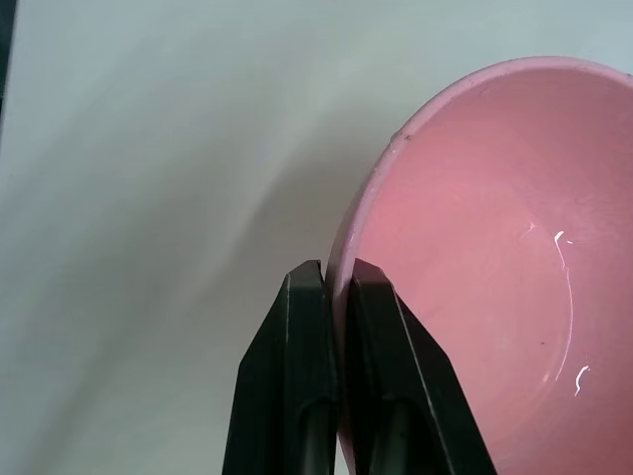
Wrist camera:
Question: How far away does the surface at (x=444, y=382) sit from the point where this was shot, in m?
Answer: about 0.062 meters

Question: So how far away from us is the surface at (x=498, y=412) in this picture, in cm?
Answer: about 14.1 centimeters

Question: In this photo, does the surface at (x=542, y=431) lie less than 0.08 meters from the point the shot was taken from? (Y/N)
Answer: N

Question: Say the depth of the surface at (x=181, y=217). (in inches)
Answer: about 6.7 inches

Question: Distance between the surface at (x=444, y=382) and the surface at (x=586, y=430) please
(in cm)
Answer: about 12.4 centimeters

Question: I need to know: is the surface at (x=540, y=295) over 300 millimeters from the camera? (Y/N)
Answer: N

